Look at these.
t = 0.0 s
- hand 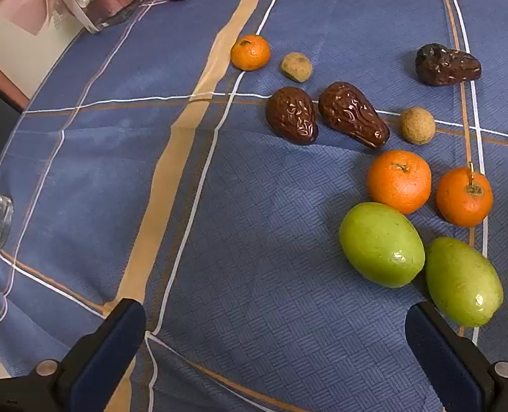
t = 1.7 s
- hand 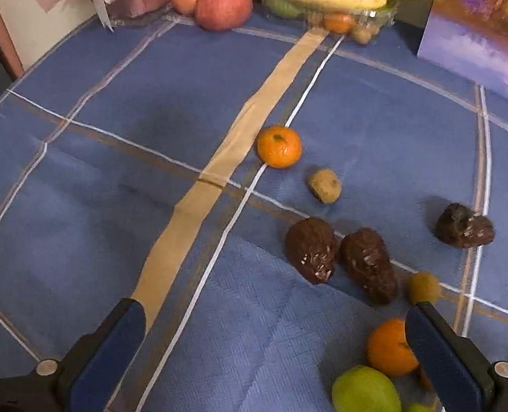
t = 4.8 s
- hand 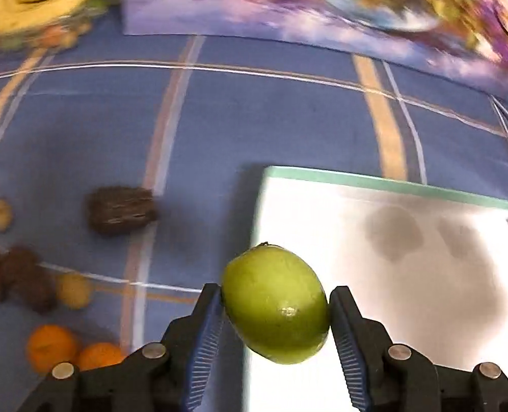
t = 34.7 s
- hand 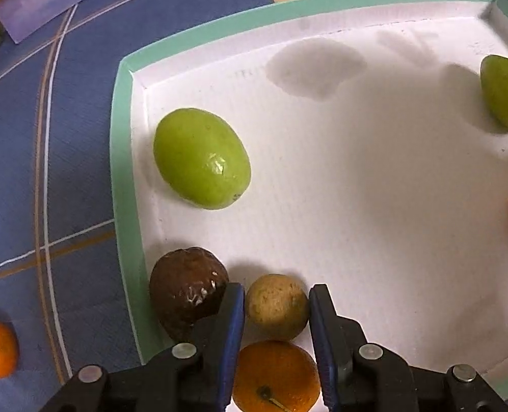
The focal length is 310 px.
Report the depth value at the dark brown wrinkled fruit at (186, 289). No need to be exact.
It's about 12 cm away.

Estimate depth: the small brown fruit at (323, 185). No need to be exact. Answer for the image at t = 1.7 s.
23 cm or so.

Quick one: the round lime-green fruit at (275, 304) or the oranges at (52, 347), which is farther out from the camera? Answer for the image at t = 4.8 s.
The oranges is more distant.

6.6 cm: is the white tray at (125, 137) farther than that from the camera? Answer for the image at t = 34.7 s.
Yes

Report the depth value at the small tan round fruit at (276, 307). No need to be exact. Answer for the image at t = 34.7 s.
The small tan round fruit at (276, 307) sits about 11 cm away.

